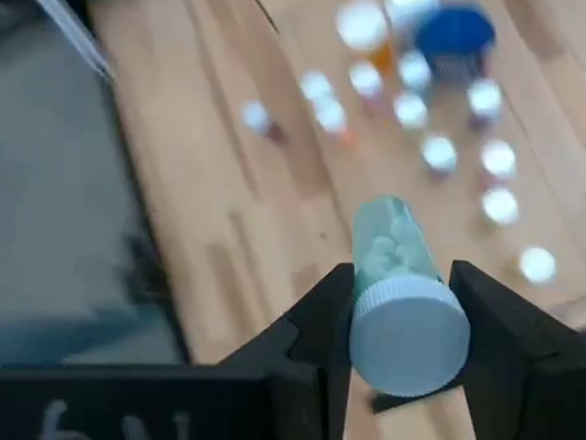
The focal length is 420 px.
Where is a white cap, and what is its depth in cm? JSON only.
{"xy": [411, 324], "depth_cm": 8.5}
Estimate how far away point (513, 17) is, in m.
0.486
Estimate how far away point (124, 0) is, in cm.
61.0
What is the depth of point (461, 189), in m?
0.423
